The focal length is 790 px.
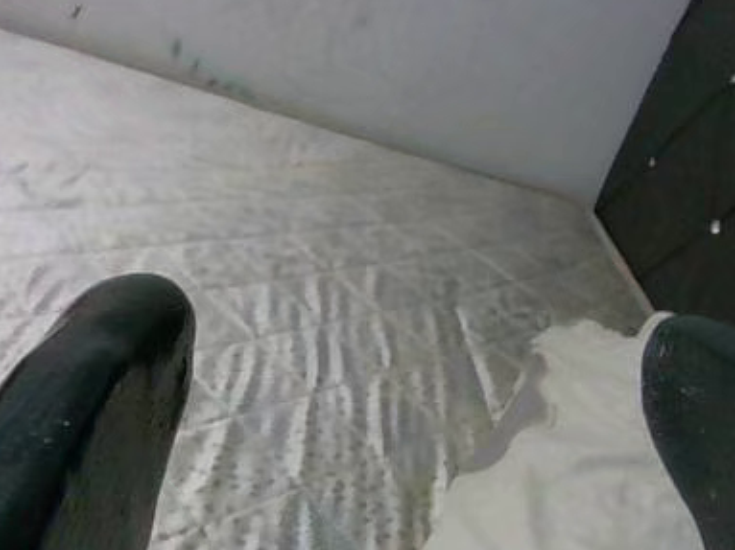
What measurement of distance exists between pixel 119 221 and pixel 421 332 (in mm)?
383

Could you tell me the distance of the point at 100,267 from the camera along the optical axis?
835 mm

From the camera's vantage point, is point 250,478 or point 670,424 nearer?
point 670,424

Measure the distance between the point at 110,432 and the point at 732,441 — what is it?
63mm

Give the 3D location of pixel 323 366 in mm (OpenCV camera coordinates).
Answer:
(-46, 96, 807)

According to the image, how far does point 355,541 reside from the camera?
621mm

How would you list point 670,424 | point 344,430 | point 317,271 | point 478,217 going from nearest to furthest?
point 670,424 → point 344,430 → point 317,271 → point 478,217

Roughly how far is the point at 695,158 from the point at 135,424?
1212mm

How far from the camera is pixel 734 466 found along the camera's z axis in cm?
8.1

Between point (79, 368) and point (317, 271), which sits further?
point (317, 271)

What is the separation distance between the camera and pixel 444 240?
1.17 metres

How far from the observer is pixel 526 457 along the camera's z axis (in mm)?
566

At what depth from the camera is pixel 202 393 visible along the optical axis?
2.351 ft

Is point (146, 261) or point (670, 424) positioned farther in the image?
point (146, 261)

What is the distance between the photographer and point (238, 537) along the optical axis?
590 mm

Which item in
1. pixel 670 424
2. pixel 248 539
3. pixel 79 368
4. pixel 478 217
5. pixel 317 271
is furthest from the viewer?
pixel 478 217

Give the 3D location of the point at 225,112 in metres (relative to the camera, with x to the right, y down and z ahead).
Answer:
(-0.245, -0.281, 1.342)

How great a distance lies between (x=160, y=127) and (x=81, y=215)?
13.18 inches

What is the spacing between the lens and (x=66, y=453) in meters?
0.06

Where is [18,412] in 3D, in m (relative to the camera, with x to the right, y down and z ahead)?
(-0.030, 0.012, 0.067)

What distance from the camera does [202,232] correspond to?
3.175 ft

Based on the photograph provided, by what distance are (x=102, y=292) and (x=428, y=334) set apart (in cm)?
84.0

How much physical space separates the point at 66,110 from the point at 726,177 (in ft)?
3.12
